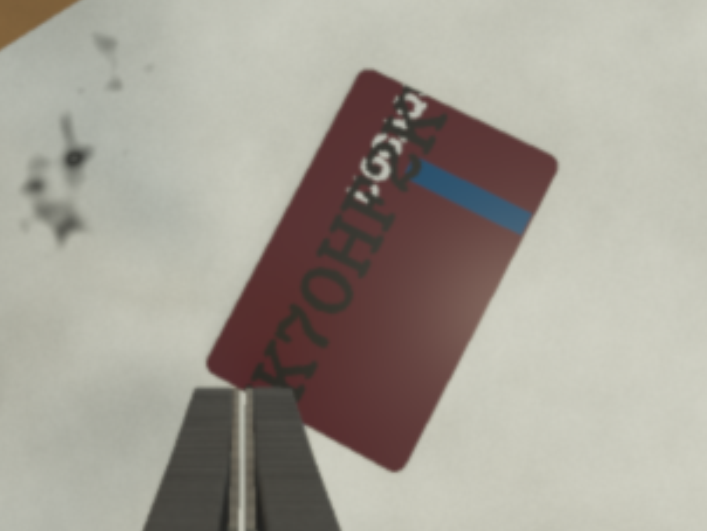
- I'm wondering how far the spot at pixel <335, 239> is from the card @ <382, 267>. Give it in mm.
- 13 mm
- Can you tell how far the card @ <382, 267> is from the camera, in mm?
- Its depth is about 142 mm.
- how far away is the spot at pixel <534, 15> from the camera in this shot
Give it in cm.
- Roughly 15.4 cm.
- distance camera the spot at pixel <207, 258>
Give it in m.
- The spot at pixel <207, 258> sits about 0.137 m away.
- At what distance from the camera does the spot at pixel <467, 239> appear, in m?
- I'd estimate 0.146 m.
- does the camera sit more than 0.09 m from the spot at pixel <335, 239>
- yes
